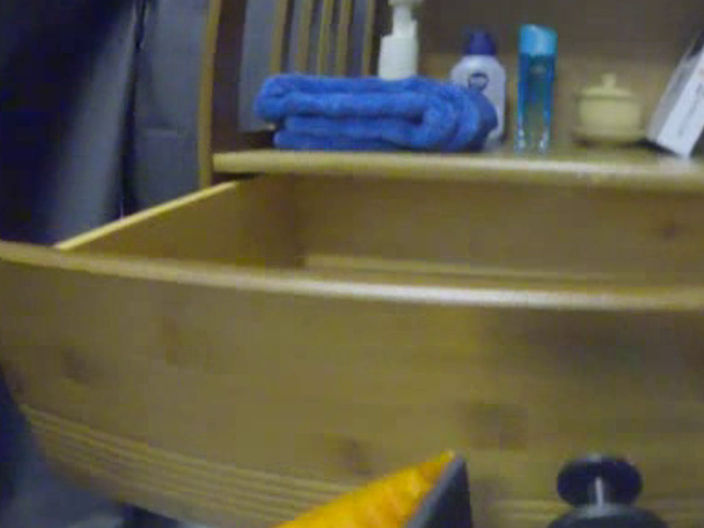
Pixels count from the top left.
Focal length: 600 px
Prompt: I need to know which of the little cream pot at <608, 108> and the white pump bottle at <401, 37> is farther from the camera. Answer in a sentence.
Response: Comparing the little cream pot at <608, 108> with the white pump bottle at <401, 37>, the object at greater depth is the white pump bottle.

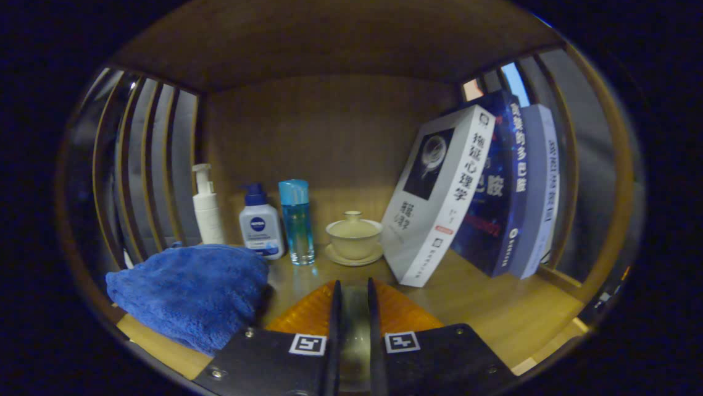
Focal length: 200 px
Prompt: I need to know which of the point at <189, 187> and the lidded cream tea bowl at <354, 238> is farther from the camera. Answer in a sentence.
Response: Comparing the point at <189, 187> with the lidded cream tea bowl at <354, 238>, the object at greater depth is the point at <189, 187>.

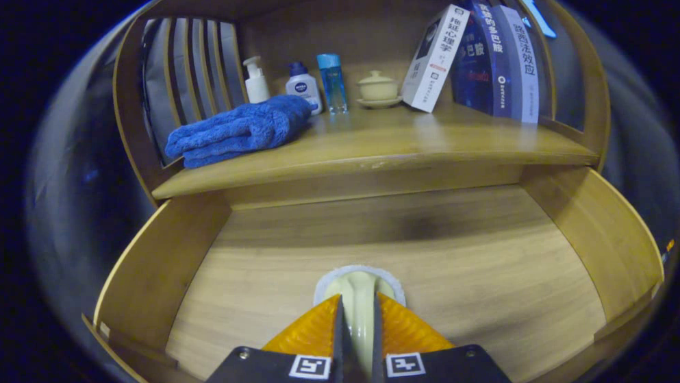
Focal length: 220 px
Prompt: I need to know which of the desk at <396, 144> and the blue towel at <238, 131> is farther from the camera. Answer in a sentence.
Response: Comparing the desk at <396, 144> with the blue towel at <238, 131>, the object at greater depth is the blue towel.

